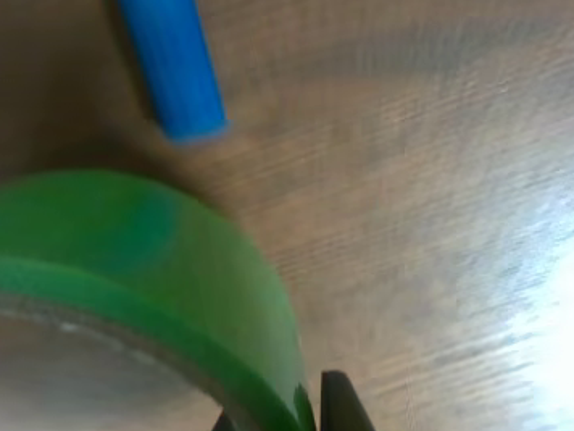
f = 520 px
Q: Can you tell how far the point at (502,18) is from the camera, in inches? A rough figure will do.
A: 5 in.
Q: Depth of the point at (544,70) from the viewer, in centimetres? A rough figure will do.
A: 12 cm.
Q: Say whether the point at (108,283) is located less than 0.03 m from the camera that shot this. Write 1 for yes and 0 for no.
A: 0
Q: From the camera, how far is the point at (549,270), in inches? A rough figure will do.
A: 5 in.
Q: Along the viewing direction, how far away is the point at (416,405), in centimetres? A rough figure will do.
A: 14 cm.
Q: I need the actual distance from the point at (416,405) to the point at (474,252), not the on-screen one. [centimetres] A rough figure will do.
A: 5 cm.
